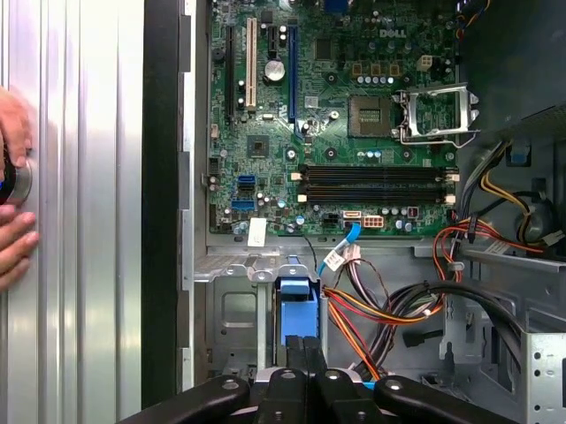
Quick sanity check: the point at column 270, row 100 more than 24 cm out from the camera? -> Yes
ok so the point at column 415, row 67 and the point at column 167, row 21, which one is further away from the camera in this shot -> The point at column 415, row 67
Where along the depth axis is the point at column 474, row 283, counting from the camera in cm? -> Approximately 31.0 cm
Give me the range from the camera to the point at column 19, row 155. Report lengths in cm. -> Approximately 34.0 cm
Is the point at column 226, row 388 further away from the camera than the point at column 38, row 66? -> No
